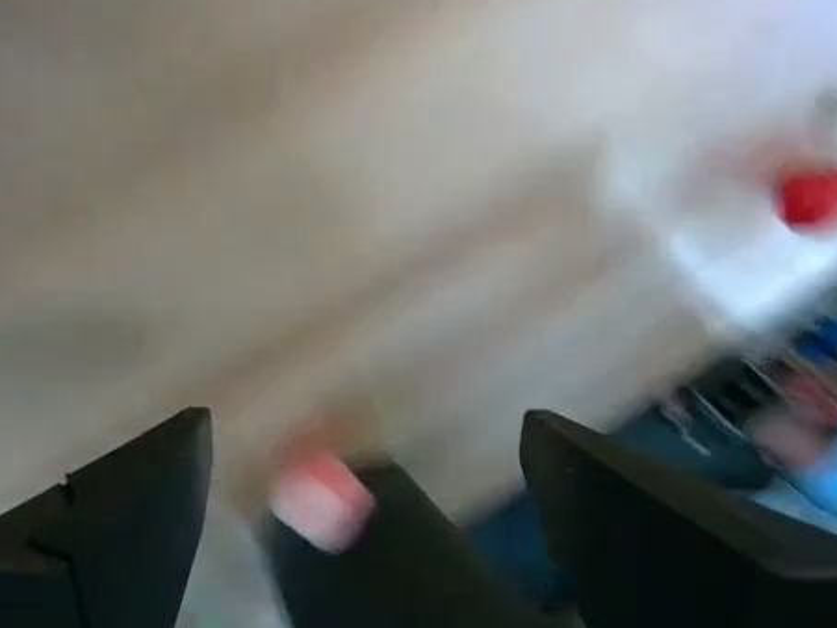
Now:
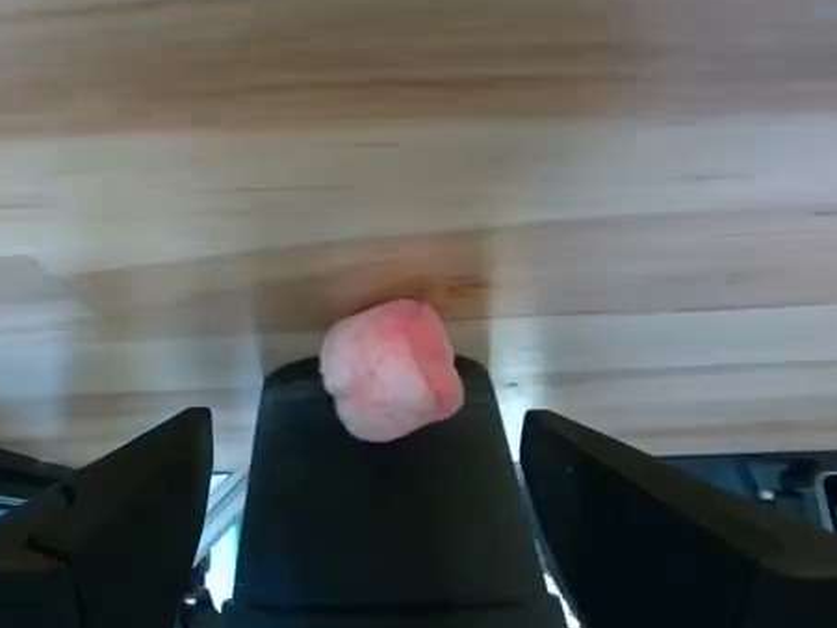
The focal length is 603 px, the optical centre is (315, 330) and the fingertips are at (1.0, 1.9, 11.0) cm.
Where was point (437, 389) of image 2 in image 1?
[350, 500]
